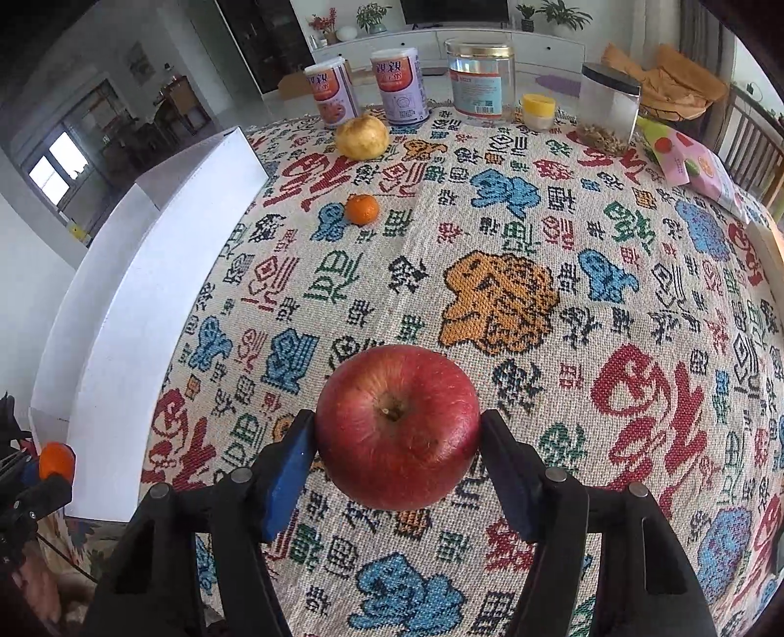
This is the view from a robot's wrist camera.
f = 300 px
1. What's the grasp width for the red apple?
Roughly 5.4 centimetres.
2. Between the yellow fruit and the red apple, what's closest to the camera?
The red apple sits closer.
